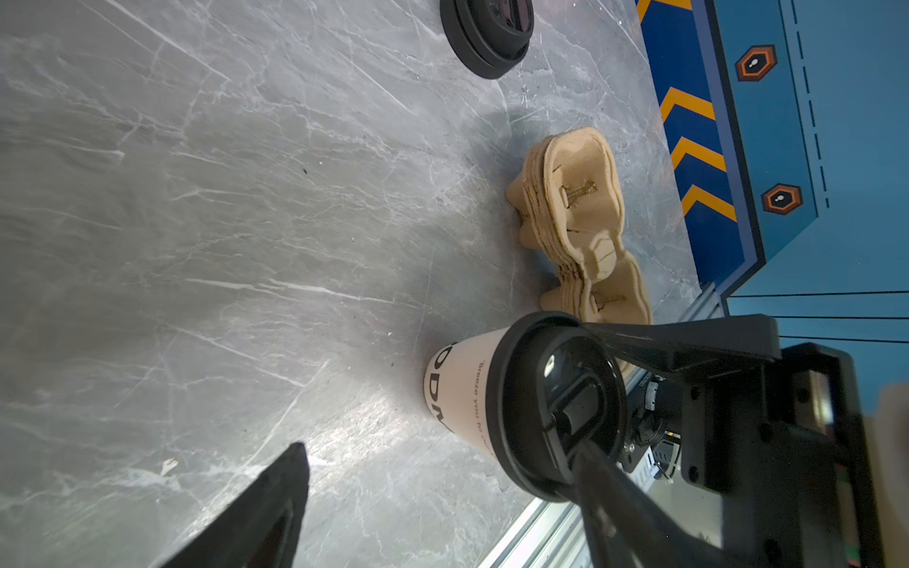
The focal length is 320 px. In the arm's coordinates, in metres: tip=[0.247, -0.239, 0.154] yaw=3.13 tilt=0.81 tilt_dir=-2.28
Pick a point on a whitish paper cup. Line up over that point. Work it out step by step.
Whitish paper cup: pixel (462, 394)
Going straight down, the gripper lands at: (327, 383)
Error right in the image ≈ 0.058 m
Error up in the image ≈ -0.001 m
Image right, in the arm's axes = (cos(yaw), sin(yaw)) = (cos(3.13), sin(3.13)) = (-1.000, 0.012)
Image up, in the arm's axes = (-sin(yaw), cos(yaw)) = (-0.012, -1.000)
Move = error right · image right + error up · image up = 0.058 · (-1.000, 0.012) + (-0.001) · (-0.012, -1.000) = (-0.058, 0.002) m
Goal = tip + move = (0.247, -0.239) + (-0.058, 0.002) = (0.189, -0.237) m
Length of the move = √((-0.058)² + 0.002²) = 0.058 m
Lined up before the move (within 0.02 m)? 0.058 ≥ 0.02, so no
